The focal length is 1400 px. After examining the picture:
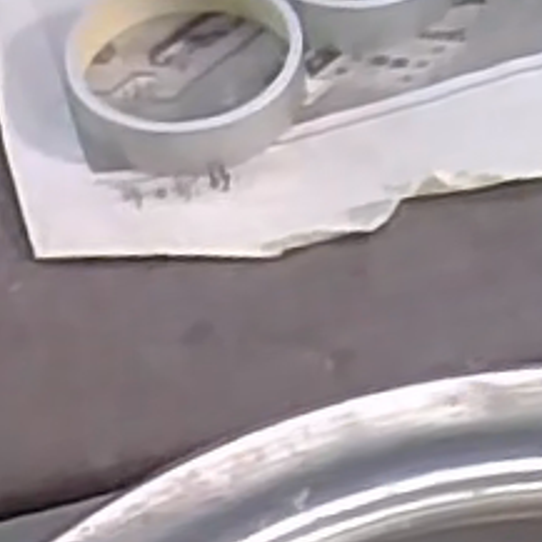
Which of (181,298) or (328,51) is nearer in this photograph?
(181,298)

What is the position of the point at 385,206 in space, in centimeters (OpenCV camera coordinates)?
(3.0, -1.7, 37.0)

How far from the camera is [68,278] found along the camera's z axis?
367mm

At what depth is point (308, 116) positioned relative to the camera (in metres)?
0.393

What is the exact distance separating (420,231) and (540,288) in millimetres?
35

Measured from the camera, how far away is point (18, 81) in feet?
1.317

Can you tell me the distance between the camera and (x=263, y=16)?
413 mm

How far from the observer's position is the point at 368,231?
367 millimetres

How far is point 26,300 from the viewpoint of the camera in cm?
36.5

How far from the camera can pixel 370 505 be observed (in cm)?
26.6

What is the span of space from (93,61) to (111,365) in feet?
0.335

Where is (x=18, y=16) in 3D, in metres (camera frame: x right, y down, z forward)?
(-0.075, -0.076, 0.423)

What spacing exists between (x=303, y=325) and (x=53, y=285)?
0.217 ft

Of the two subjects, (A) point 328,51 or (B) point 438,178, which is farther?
(A) point 328,51

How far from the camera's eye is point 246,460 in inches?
10.36

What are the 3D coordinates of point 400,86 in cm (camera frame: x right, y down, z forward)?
(3.7, -5.3, 39.7)

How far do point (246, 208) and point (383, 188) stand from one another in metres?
0.037

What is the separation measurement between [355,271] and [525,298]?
4.4 cm

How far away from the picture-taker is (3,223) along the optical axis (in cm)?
38.1

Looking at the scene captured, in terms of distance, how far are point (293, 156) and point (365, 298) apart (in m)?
0.053
